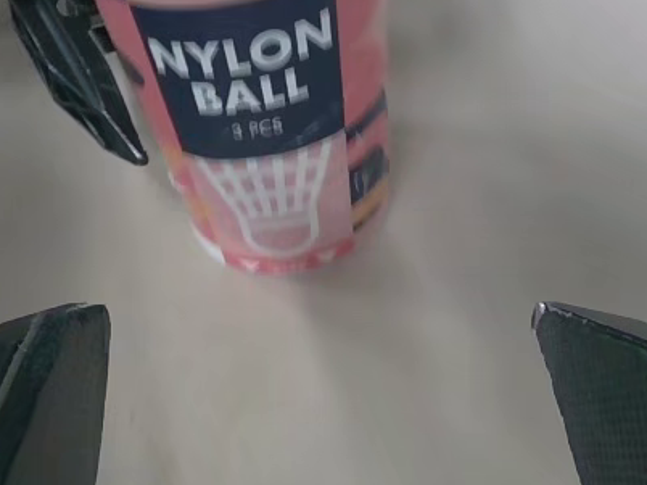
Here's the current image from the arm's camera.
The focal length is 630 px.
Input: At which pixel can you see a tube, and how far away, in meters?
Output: column 266, row 86, 0.135 m
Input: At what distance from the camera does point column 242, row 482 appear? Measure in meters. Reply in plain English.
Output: The depth at point column 242, row 482 is 0.154 m.
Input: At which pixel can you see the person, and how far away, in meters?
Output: I don't see any person in this image.
